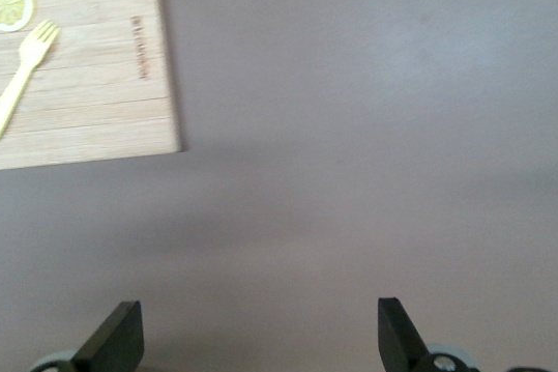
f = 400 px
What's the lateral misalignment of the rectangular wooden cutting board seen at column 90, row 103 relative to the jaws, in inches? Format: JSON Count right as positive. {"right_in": -8.2}
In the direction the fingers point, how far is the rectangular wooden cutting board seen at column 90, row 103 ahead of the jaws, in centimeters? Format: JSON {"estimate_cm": 29.6}
